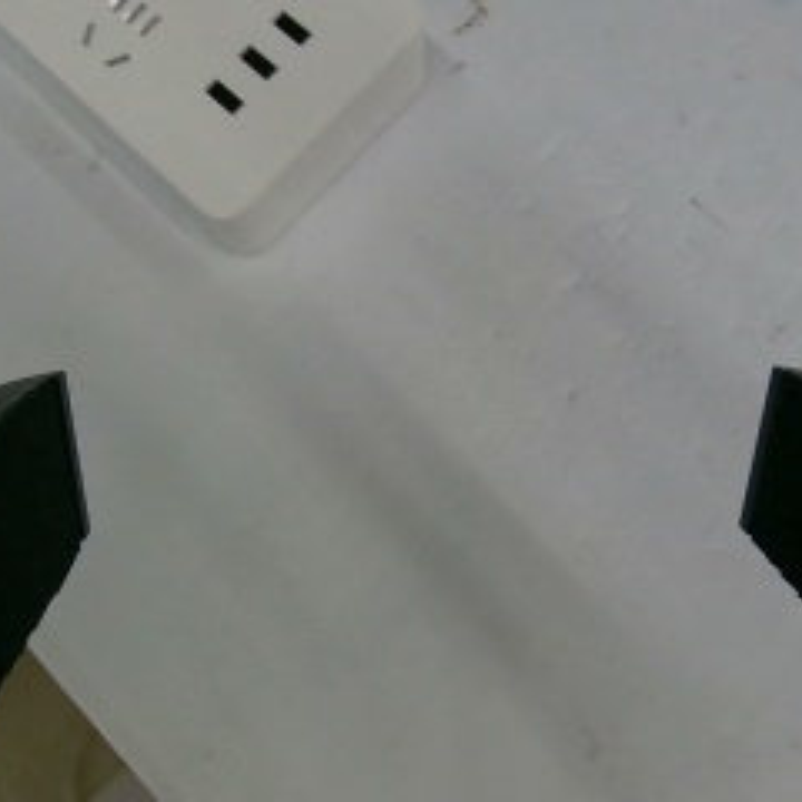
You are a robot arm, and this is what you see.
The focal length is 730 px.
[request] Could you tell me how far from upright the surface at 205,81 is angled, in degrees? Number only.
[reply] 89
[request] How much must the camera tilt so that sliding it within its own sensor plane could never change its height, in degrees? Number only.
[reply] 9
